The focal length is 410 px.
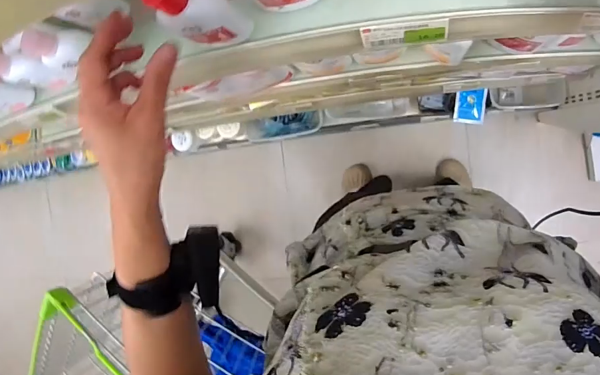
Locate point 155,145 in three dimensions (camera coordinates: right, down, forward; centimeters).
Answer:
(-10.5, -3.0, 28.3)

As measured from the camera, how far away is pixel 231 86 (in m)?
0.59

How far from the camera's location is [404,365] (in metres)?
0.20

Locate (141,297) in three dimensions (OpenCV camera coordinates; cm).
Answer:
(-13.3, 8.9, 31.1)

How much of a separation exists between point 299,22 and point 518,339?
31.2 cm

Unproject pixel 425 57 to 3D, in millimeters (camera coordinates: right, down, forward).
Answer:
(179, -189, 551)

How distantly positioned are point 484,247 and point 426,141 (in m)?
0.94

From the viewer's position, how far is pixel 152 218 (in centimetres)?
30.0

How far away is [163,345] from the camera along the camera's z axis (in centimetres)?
32.0

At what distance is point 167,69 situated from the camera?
267mm

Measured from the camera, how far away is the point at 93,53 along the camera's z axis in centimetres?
25.7

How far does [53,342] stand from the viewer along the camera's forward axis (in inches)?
28.39

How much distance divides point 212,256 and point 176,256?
0.03 meters

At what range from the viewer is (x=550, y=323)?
18.5 cm

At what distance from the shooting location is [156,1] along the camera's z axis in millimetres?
250

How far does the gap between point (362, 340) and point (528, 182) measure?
47.83 inches
